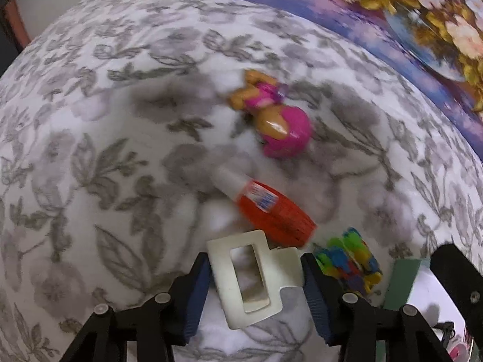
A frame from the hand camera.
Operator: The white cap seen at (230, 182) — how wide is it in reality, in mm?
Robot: 16 millimeters.
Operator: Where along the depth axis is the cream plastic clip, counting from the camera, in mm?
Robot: 107 millimeters.
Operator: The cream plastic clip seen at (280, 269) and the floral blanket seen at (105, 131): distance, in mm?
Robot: 175 millimeters.
